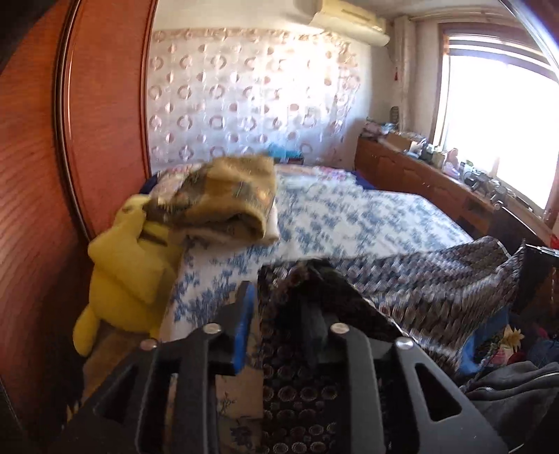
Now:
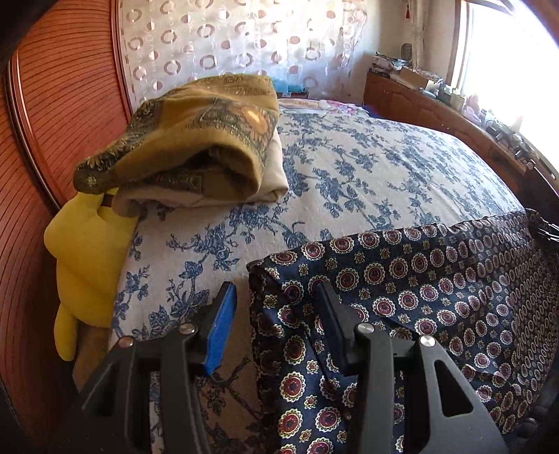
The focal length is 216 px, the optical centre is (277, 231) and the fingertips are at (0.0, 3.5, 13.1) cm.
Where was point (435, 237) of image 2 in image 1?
[364, 261]
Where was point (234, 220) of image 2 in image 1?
[249, 252]
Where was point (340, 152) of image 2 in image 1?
[315, 216]
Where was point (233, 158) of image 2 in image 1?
[252, 219]
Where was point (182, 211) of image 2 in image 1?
[218, 244]
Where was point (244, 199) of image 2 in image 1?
[255, 241]
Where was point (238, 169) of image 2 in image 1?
[253, 225]
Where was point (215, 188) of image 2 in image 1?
[239, 233]
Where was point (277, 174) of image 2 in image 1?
[273, 229]
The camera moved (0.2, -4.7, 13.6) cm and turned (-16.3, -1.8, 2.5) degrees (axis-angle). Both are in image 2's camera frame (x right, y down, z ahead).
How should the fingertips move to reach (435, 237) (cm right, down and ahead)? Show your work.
Same point in image 1: (364, 261)
Lens distortion: too large to triangulate
Depth ≈ 13.9 cm
Right of the camera ≈ 12.7 cm
Down from the camera ≈ 0.5 cm
From the fingertips = (right, down, depth) - fingertips = (12.7, 0.5, 13.9) - (0.0, 3.5, 13.1) = (12.7, -3.0, 0.8) cm
Between the fingers? no
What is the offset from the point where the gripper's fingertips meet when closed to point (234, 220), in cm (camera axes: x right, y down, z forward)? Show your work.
Same point in image 1: (249, 252)
Lens distortion: small
Corrected for the turn = (249, 252) rotated by (16.3, 1.8, -2.5) degrees = (255, 191)
Disparity in y = 191 - 220 = -29 px
Pixels from centre = 191 - 231 = -40 px
Depth = (focal length * move down - pixels from centre * move ahead) / disparity = (216 * (-4.7) - (-40) * 13.6) / (-29) = (-1015.2 - (-544)) / (-29) = -471.2 / (-29) = 16.2 cm
Right of the camera = (x - centre x) * depth / focal length = (234 - 277) * 16.2 / 216 = -3.2 cm
Down from the camera = (y - centre y) * depth / focal length = (220 - 231) * 16.2 / 216 = -0.8 cm
From the fingertips = (right, down, depth) - fingertips = (-3.2, -0.8, 16.2) - (0.0, 3.5, 13.1) = (-3.2, -4.3, 3.1) cm
Between the fingers? no
